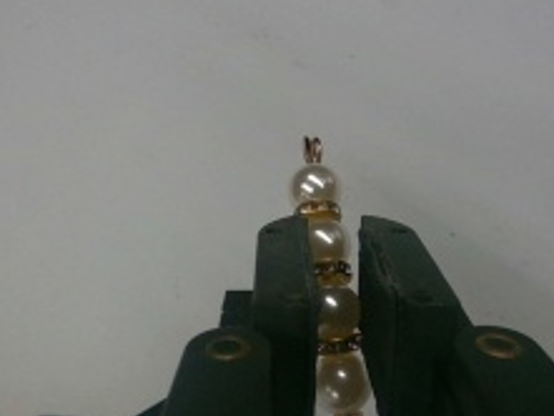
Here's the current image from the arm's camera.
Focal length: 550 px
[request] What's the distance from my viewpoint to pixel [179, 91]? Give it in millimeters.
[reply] approx. 213 millimeters
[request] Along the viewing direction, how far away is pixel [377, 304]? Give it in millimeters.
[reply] approx. 80 millimeters
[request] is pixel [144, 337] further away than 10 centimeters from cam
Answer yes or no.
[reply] yes
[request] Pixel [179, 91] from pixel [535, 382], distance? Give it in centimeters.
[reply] approx. 17.9 centimeters
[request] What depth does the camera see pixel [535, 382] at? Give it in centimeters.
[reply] approx. 6.0 centimeters
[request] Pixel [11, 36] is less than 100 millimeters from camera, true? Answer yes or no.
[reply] no
